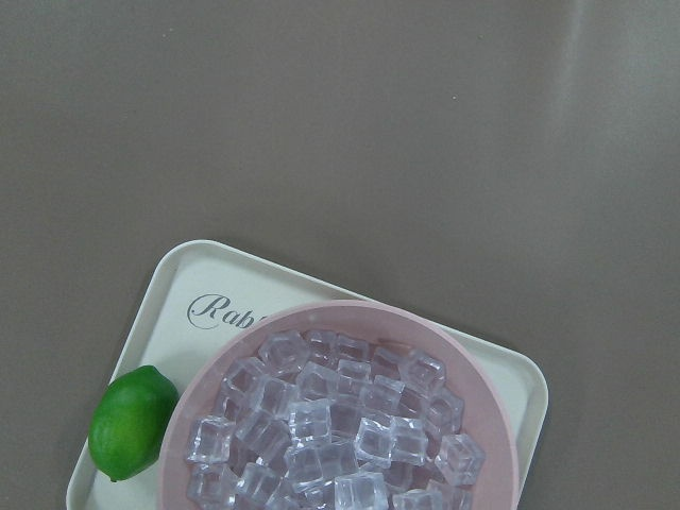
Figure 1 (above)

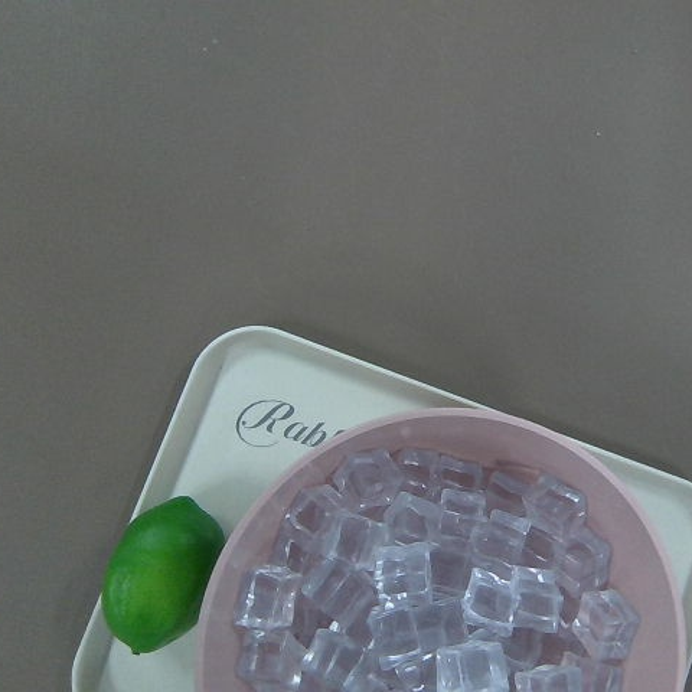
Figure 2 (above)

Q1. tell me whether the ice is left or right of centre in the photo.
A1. Right

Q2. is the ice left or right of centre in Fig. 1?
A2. Right

